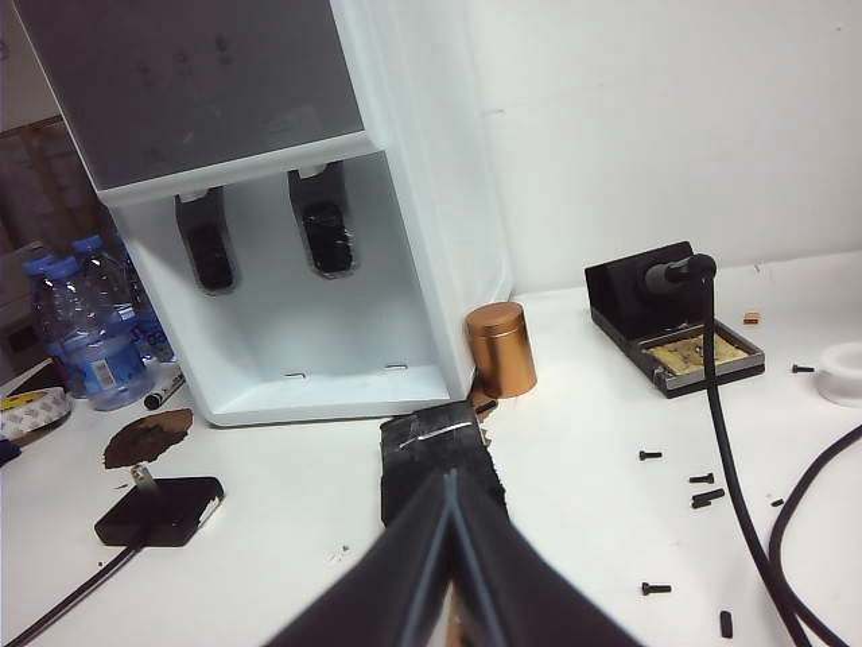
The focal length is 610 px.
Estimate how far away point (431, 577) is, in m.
0.07
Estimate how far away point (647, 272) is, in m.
0.47
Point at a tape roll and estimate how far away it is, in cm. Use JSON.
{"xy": [28, 411], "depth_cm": 62.0}
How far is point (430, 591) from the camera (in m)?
0.07
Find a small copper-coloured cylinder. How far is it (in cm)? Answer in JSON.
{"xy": [499, 337], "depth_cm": 45.8}
